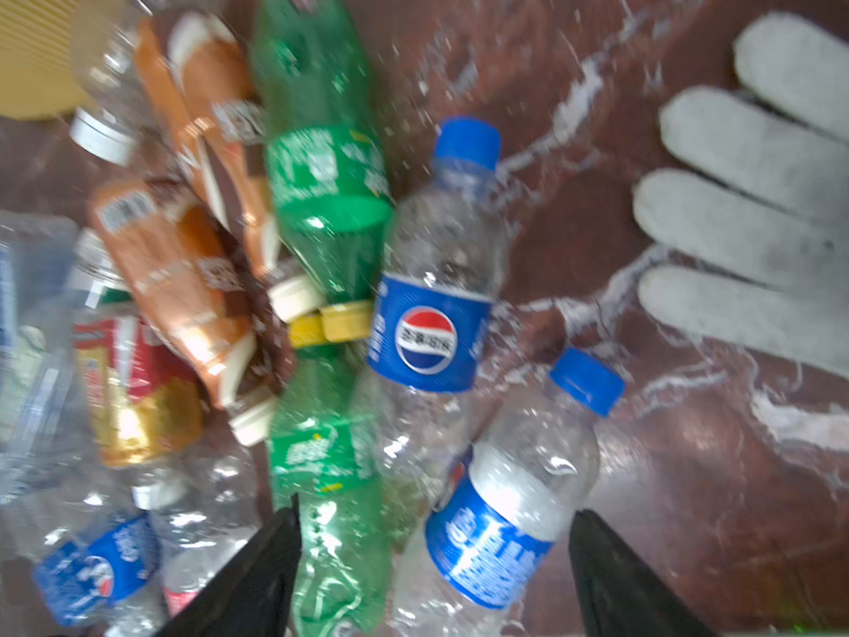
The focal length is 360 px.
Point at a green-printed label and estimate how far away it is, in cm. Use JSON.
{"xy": [321, 162], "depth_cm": 16.5}
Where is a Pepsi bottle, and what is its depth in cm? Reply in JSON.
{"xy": [445, 250], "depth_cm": 15.3}
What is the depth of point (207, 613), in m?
0.061
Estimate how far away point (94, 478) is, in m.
0.251
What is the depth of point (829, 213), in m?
0.149
